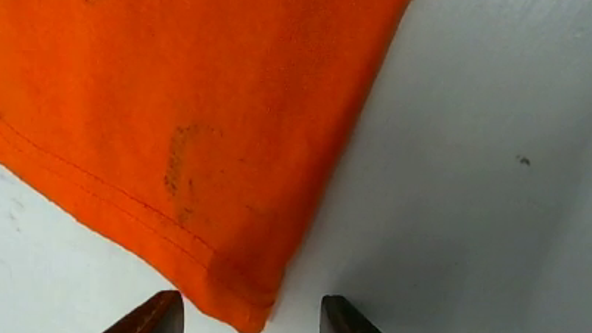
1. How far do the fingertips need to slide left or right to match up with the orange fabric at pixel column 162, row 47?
My estimate is 2.0cm to the left.
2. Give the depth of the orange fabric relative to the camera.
Maybe 13.4cm.
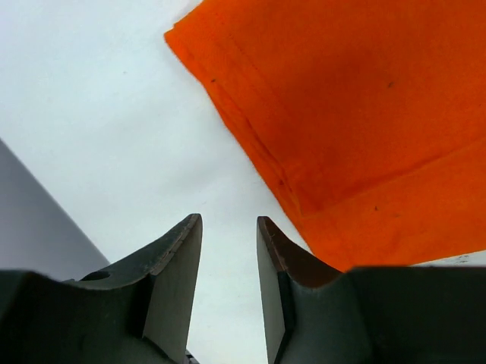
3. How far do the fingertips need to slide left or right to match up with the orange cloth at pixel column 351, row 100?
My estimate is 6.4cm to the right.
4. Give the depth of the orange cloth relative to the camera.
Maybe 15.4cm.
